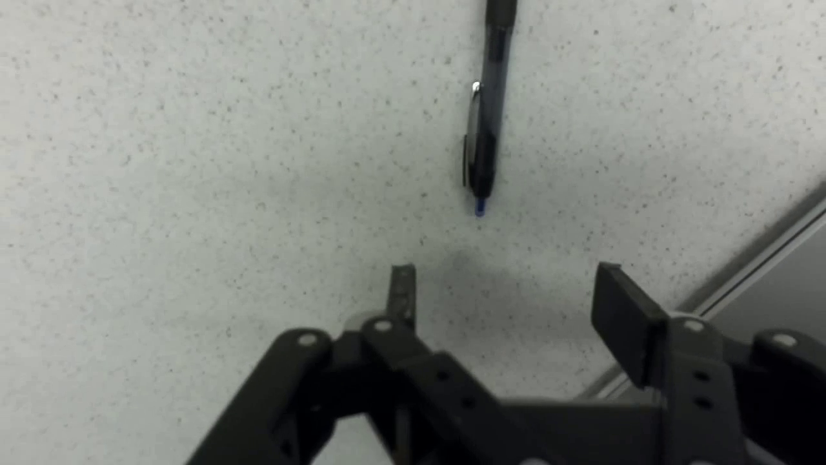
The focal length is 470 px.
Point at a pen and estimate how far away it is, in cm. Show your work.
Position in the image: (493, 104)
Endpoints: (470, 104), (503, 108)
Size in pixels = √((503 - 470)² + (108 - 104)²) = 33 px
Real size ≈ 1.4 cm
Depth = focal length × real size / size in pixels = 470 × 1.4 / 33 = 19.9 cm
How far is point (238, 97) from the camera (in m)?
0.208
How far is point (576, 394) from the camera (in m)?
0.268
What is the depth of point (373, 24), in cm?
19.3
